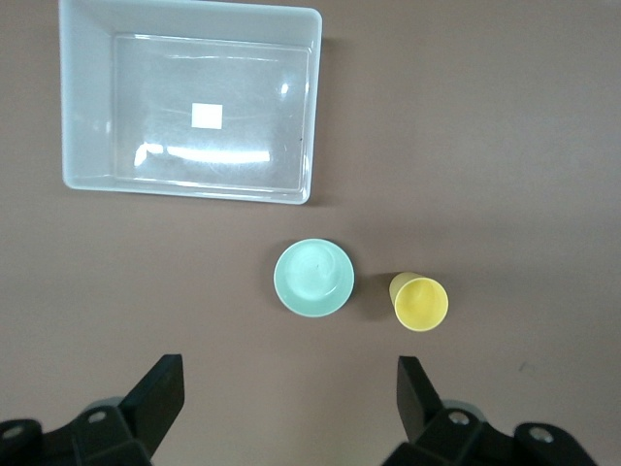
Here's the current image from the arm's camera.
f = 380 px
What depth does the camera see pixel x=162, y=305 at?
Roughly 61.0 cm
Camera-to-pixel x=172, y=250 range?
Roughly 59.7 cm
If you stretched a string from pixel x=241, y=152 straight to pixel x=162, y=305, how long would it be?
Roughly 27.7 cm
Along the viewing direction, how far away is pixel x=215, y=391?
Roughly 63.2 cm
Depth to pixel x=600, y=380, please.
Roughly 63.6 cm
Find the distance between pixel x=172, y=250 and pixel x=215, y=391.
Roughly 24.9 cm
Need depth of pixel x=35, y=323 from the camera.
Roughly 61.2 cm
